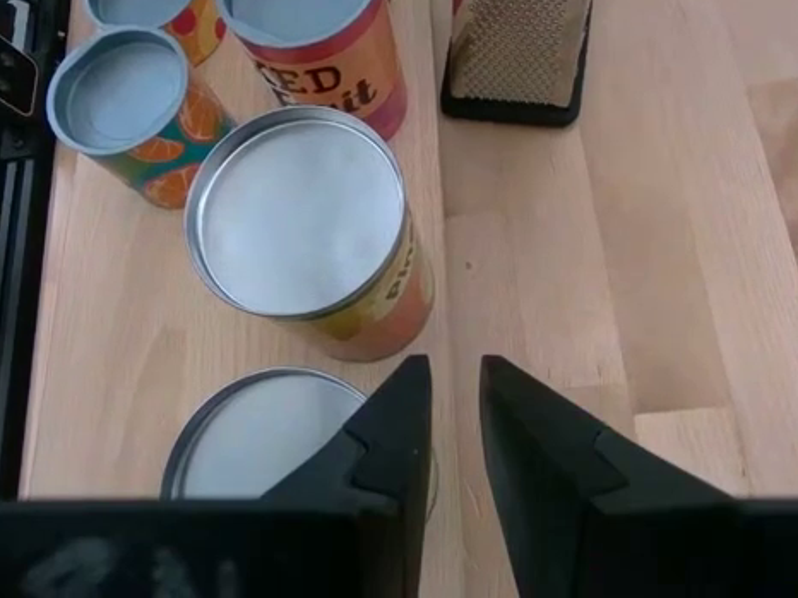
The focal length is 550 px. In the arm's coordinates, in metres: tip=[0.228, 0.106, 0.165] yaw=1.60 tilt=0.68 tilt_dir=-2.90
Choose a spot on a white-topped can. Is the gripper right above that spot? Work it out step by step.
White-topped can: pixel (302, 240)
Where the gripper would land: (491, 427)
Gap right in the picture ≈ -0.050 m
Gap up in the picture ≈ 0.047 m
Picture right, in the arm's axes = (cos(yaw), sin(yaw)) = (cos(1.60), sin(1.60)) = (-0.029, 1.000)
Picture up, in the arm's axes = (-sin(yaw), cos(yaw)) = (-1.000, -0.029)
Move = gap right × picture right + gap up × picture up = -0.050 × (-0.029, 1.000) + 0.047 × (-1.000, -0.029) = (-0.046, -0.051) m
Target = tip + move = (0.228, 0.106) + (-0.046, -0.051) = (0.182, 0.055) m
Distance to move = √((-0.046)² + (-0.051)²) = 0.069 m
Lined up (within 0.02 m)? 0.069 ≥ 0.02, so no
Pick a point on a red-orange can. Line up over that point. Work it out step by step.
Red-orange can: pixel (310, 26)
Where the gripper would land: (491, 427)
Gap right in the picture ≈ -0.058 m
Gap up in the picture ≈ 0.140 m
Picture right, in the arm's axes = (cos(yaw), sin(yaw)) = (cos(1.60), sin(1.60)) = (-0.029, 1.000)
Picture up, in the arm's axes = (-sin(yaw), cos(yaw)) = (-1.000, -0.029)
Move = gap right × picture right + gap up × picture up = -0.058 × (-0.029, 1.000) + 0.140 × (-1.000, -0.029) = (-0.138, -0.062) m
Target = tip + move = (0.228, 0.106) + (-0.138, -0.062) = (0.090, 0.044) m
Distance to move = √((-0.138)² + (-0.062)²) = 0.151 m
Lined up already (within 0.02 m)? 0.151 ≥ 0.02, so no
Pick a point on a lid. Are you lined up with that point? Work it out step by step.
Lid: pixel (120, 81)
Where the gripper would land: (491, 427)
Gap right in the picture ≈ -0.154 m
Gap up in the picture ≈ 0.145 m
Picture right, in the arm's axes = (cos(yaw), sin(yaw)) = (cos(1.60), sin(1.60)) = (-0.029, 1.000)
Picture up, in the arm's axes = (-sin(yaw), cos(yaw)) = (-1.000, -0.029)
Move = gap right × picture right + gap up × picture up = -0.154 × (-0.029, 1.000) + 0.145 × (-1.000, -0.029) = (-0.141, -0.158) m
Target = tip + move = (0.228, 0.106) + (-0.141, -0.158) = (0.087, -0.052) m
Distance to move = √((-0.141)² + (-0.158)²) = 0.212 m
Lined up (within 0.02 m)? 0.212 ≥ 0.02, so no
